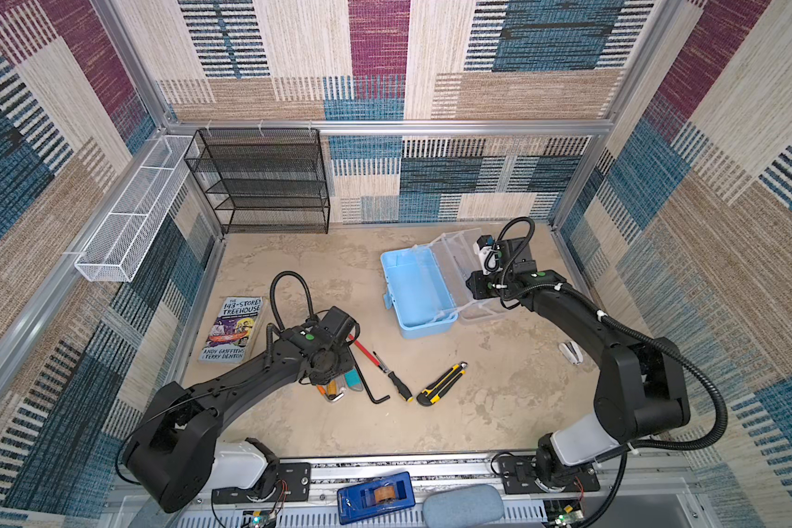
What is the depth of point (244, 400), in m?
0.49
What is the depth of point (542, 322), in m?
0.99
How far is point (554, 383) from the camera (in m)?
0.88
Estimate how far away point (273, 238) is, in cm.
120.2
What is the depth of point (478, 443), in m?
0.80
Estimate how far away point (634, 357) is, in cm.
45.4
